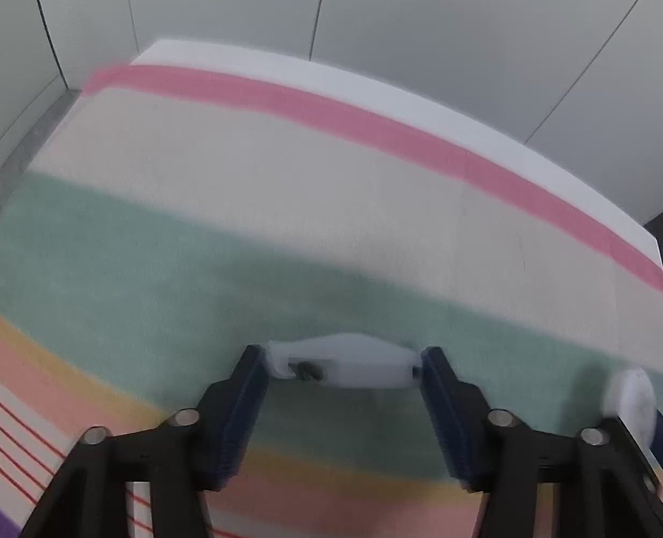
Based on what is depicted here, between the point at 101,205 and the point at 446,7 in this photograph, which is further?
the point at 446,7

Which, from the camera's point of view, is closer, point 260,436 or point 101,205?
point 260,436

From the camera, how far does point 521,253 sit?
170 mm

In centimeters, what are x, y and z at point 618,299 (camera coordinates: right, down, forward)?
(21.2, 2.2, 17.6)

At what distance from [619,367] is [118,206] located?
0.32 meters

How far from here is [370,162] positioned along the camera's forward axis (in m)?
0.17

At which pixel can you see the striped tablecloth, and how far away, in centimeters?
(247, 186), 15.5 centimeters

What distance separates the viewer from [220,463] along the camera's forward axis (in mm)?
66

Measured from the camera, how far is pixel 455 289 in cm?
15.3

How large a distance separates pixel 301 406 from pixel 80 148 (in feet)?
0.63

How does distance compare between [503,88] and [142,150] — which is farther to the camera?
[503,88]

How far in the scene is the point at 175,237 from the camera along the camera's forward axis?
0.14 metres

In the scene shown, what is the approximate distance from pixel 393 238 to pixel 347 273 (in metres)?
0.03

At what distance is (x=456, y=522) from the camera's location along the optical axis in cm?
10.8

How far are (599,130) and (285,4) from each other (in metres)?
0.64

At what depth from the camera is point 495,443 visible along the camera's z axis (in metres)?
0.07

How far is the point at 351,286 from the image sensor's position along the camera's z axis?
0.14 metres

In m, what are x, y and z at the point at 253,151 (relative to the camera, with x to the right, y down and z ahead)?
(-0.041, -0.062, 0.164)
